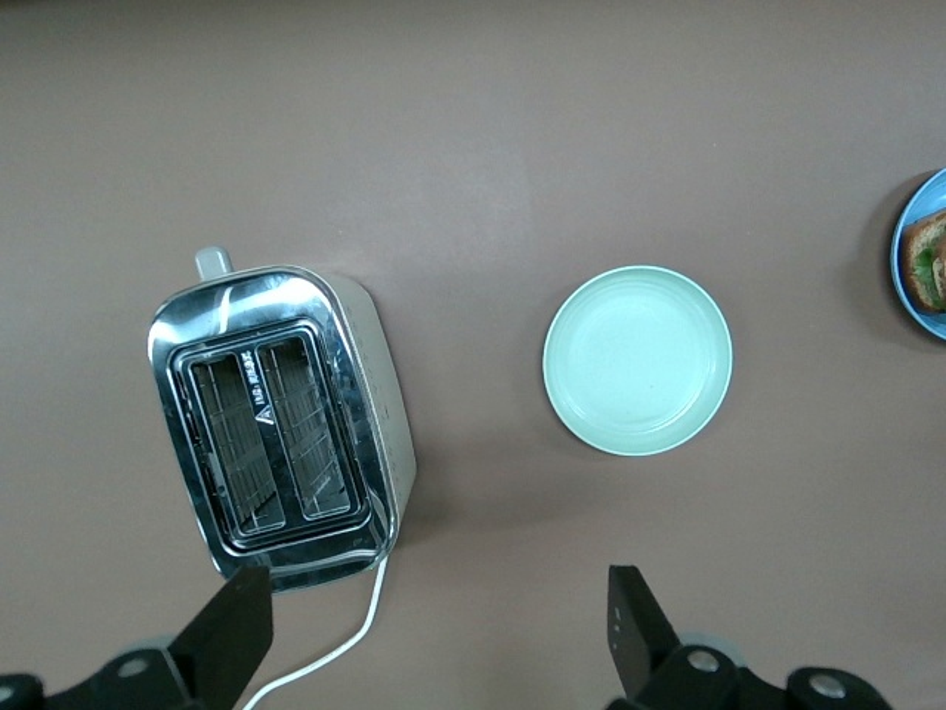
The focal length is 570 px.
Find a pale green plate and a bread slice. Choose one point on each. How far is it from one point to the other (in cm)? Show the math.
Pale green plate: at (639, 346), depth ≈ 60.8 cm
Bread slice: at (921, 243), depth ≈ 58.5 cm
Offset across the image ≈ 30.5 cm
Depth offset = 60.8 - 58.5 = 2.3 cm
Straight-line distance = sqrt(offset across the image^2 + depth offset^2) = sqrt(30.5^2 + 2.3^2) = 30.6 cm
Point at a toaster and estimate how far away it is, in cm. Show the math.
Location: (271, 358)
Edges: (247, 271), (329, 580)
Size in the image = sqrt((329 - 247)^2 + (580 - 271)^2) = 320 px
Actual size ≈ 24.3 cm
Depth = focal length * actual size / size in the image = 570 * 24.3 / 320 = 43.3 cm
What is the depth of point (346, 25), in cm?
57.4
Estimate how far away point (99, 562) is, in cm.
62.8
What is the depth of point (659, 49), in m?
0.582
